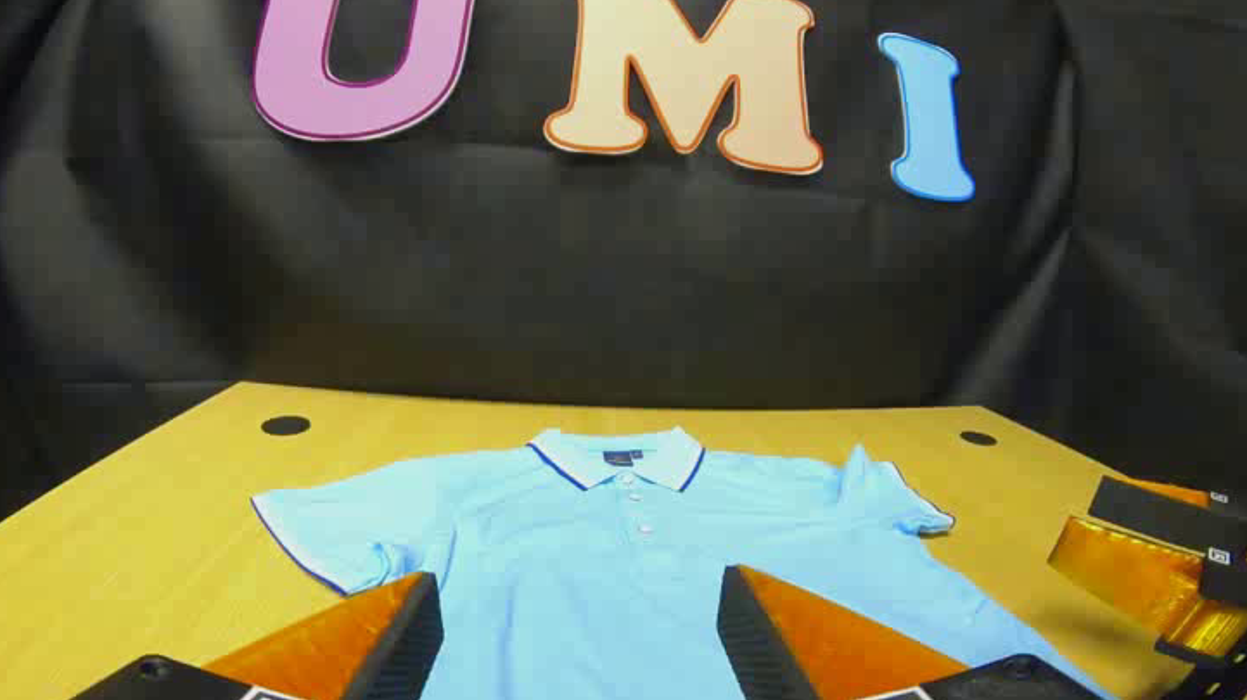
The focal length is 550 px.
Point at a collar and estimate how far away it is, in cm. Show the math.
Location: (576, 451)
Edges: (543, 458), (701, 458)
Size in pixels = 701 − 543 = 158 px
True size ≈ 14.0 cm
Distance = focal length × true size / size in pixels = 550 × 14.0 / 158 = 48.7 cm
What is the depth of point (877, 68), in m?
0.553
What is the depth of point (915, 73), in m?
0.554
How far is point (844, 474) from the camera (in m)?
0.433
